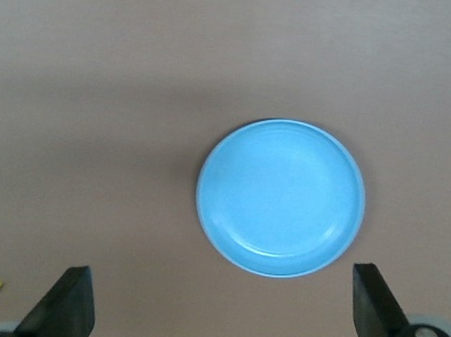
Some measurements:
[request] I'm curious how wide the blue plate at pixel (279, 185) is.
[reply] approx. 199 millimeters
